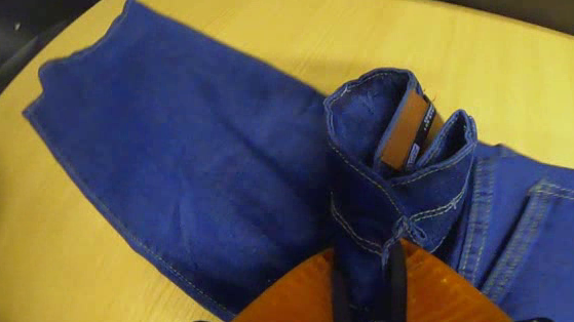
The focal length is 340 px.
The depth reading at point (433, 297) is four inches.
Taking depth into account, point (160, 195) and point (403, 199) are six inches apart.
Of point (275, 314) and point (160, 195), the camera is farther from point (160, 195).
